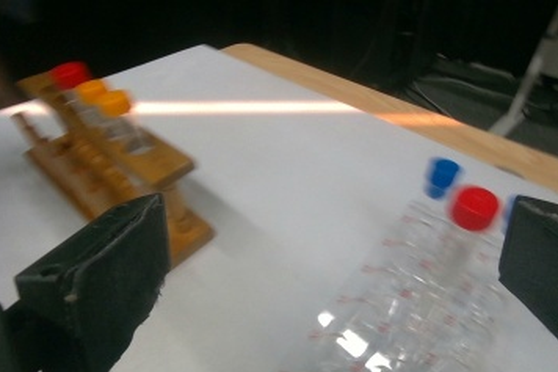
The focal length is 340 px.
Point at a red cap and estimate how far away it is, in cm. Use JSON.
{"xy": [475, 206], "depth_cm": 15.0}
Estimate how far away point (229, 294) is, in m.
0.26
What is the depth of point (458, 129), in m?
0.46
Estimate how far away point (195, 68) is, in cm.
56.0
